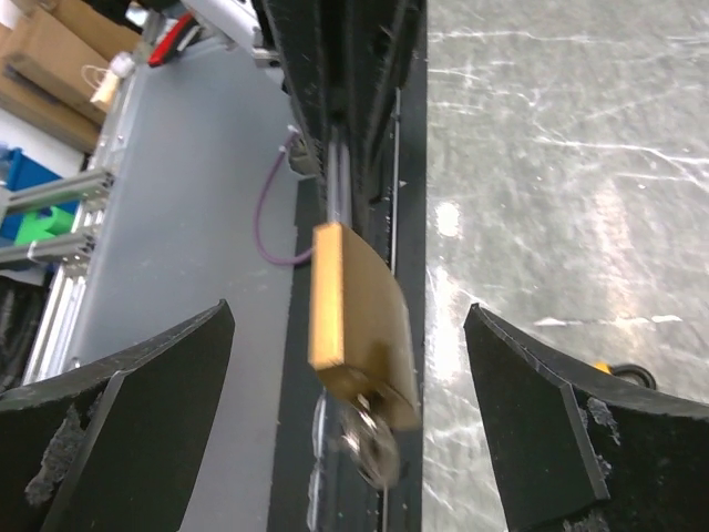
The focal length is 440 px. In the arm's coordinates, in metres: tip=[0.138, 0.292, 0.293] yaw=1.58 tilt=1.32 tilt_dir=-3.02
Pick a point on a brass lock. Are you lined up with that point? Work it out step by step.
Brass lock: pixel (360, 333)
Spot straight below the gripper: (482, 403)
Offset right in the image ≈ 0.016 m (measured parallel to the ground, though from here the point appears left of the landing spot)
Offset up in the image ≈ -0.013 m (measured parallel to the ground, though from here the point appears above the landing spot)
Image right, in the arm's axes = (cos(yaw), sin(yaw)) = (cos(1.58), sin(1.58)) = (-0.009, 1.000)
Image up, in the arm's axes = (-sin(yaw), cos(yaw)) = (-1.000, -0.009)
Move = offset right × image right + offset up × image up = 0.016 × (-0.009, 1.000) + (-0.013) × (-1.000, -0.009) = (0.013, 0.016) m
New position = tip + move = (0.138, 0.292) + (0.013, 0.016) = (0.151, 0.308) m
Length of the move = √(0.013² + 0.016²) = 0.021 m
Lined up (within 0.02 m)? 0.021 ≥ 0.02, so no
